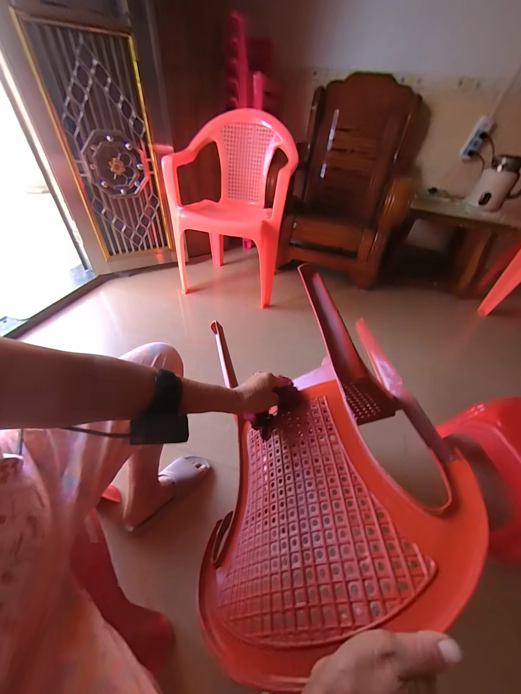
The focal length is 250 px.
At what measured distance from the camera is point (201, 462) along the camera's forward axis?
74.1 centimetres

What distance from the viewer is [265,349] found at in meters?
1.314

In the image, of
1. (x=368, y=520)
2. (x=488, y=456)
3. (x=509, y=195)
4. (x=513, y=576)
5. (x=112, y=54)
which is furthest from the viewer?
(x=509, y=195)

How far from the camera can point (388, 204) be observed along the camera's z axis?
1220 millimetres

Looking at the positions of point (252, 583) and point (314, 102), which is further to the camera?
point (314, 102)

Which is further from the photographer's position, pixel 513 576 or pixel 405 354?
pixel 405 354

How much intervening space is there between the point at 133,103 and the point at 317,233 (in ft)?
3.190

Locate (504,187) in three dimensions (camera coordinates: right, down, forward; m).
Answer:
(1.120, -0.732, 1.166)

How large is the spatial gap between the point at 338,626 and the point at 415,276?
1604mm

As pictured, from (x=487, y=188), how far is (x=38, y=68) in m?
1.832

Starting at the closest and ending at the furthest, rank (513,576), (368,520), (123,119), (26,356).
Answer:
(26,356) → (368,520) → (513,576) → (123,119)

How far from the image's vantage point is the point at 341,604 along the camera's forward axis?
261 millimetres

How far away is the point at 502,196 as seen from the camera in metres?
1.182

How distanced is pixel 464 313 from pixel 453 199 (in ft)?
1.962

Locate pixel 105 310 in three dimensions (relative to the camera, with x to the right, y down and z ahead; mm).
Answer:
(-830, -194, 1358)

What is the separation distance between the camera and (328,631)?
253mm

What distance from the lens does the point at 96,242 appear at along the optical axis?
4.075ft

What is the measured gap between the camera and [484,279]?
151.6cm

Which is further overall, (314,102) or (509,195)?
(314,102)

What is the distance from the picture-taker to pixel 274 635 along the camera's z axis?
27.6 cm

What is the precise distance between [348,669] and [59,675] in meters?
0.265

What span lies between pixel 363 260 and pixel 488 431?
1.027 m

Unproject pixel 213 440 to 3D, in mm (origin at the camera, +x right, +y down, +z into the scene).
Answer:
(-151, 301, 818)
